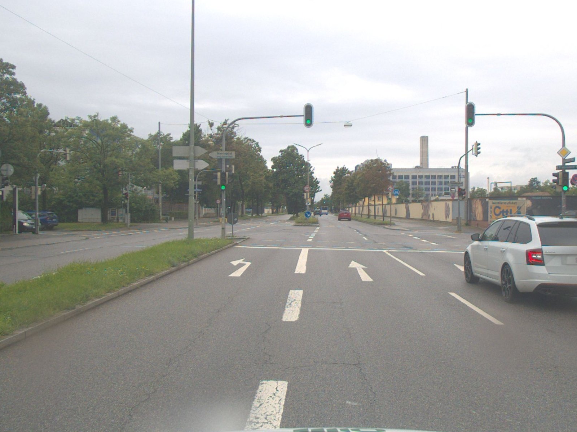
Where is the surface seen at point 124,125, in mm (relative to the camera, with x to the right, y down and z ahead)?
(-15859, -8389, 56871)

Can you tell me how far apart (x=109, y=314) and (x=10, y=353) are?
230 cm

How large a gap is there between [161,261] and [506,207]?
34.7 metres

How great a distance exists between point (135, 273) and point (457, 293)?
20.6ft

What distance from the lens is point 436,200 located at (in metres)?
63.6

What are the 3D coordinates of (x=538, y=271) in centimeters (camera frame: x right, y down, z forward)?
(385, 82, 885)

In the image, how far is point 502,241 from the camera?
11.1 m

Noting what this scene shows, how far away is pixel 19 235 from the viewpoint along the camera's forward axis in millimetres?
36678

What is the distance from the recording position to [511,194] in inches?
1663

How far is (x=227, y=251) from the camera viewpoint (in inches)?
832

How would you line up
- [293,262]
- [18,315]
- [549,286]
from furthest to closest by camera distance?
[293,262] > [549,286] > [18,315]

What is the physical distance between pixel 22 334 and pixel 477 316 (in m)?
6.15

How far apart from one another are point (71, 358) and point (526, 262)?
6.90m

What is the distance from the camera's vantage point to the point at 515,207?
42.8m

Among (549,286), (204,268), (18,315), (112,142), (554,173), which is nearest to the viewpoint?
(18,315)

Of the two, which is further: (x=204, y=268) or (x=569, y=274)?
(x=204, y=268)

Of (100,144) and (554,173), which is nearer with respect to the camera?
(554,173)

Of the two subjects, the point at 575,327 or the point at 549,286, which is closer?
the point at 575,327

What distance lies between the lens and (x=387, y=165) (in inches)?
2492

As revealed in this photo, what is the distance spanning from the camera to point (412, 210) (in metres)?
78.9

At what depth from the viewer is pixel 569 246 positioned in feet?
27.3

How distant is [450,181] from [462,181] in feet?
3.08

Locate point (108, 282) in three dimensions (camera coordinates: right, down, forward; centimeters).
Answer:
(-309, 109, 1009)
